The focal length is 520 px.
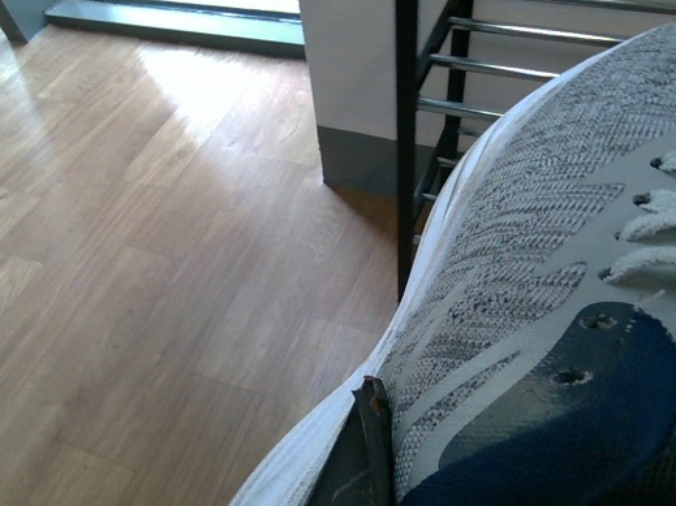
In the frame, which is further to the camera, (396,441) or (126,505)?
(126,505)

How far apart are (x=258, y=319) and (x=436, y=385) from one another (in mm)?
698

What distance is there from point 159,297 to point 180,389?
173 mm

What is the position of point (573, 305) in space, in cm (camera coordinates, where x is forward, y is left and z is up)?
(7.7, -3.5, -0.8)

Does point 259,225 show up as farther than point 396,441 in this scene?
Yes

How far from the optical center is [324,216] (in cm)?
87.8

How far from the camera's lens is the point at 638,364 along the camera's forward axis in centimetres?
6.2

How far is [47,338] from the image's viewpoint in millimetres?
784

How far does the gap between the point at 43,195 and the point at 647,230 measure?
3.670ft

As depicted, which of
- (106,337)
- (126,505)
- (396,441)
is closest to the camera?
(396,441)

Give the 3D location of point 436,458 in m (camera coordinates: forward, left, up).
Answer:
(0.067, -0.013, -0.027)

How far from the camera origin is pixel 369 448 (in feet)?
0.25

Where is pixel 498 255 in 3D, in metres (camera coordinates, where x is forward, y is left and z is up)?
(0.096, -0.030, -0.001)

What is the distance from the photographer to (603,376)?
0.204ft

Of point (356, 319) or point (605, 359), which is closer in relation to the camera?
point (605, 359)

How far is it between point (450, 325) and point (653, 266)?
0.105ft

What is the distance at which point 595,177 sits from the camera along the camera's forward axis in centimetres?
10.1

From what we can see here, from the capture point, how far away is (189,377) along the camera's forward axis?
0.71m

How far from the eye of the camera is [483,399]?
0.230 feet

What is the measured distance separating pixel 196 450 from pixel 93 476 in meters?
0.13

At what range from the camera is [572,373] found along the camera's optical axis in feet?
0.21

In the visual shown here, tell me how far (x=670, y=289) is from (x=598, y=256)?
12 millimetres

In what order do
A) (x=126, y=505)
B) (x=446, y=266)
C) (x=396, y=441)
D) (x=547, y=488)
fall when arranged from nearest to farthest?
(x=547, y=488) → (x=396, y=441) → (x=446, y=266) → (x=126, y=505)
